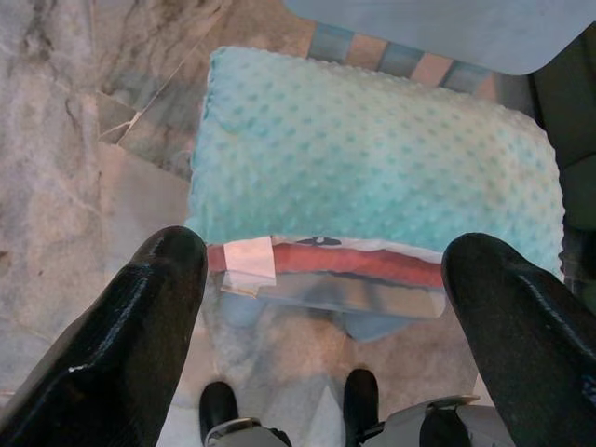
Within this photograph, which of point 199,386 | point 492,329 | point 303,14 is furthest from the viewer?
point 199,386

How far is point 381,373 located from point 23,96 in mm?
952

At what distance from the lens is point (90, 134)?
80.3cm

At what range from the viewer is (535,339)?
67mm

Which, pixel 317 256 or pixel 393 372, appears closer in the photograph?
pixel 317 256

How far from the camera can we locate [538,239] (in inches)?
15.64

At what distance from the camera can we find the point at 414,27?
421mm

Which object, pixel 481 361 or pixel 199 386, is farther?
pixel 199 386

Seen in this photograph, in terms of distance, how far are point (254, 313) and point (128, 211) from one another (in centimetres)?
33.6

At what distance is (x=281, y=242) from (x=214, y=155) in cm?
12.5

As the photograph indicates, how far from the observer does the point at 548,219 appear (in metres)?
0.402

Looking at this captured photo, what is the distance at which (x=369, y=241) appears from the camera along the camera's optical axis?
0.390 metres

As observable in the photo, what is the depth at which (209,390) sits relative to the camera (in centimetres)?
68.6

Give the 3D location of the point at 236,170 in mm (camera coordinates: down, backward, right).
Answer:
(-51, -361, -61)

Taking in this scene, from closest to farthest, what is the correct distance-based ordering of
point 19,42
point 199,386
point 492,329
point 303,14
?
point 492,329 < point 303,14 < point 199,386 < point 19,42

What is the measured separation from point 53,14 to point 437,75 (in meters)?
0.894

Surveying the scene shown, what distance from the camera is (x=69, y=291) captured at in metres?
0.703

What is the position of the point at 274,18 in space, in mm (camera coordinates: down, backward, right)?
(-553, -1005, -69)

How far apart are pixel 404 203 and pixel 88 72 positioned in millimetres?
816

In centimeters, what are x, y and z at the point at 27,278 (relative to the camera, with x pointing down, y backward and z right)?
(10.1, -69.5, -50.4)

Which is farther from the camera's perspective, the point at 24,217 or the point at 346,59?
the point at 24,217

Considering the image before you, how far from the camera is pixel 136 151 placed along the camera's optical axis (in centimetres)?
81.3

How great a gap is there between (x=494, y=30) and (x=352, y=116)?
7.80 inches
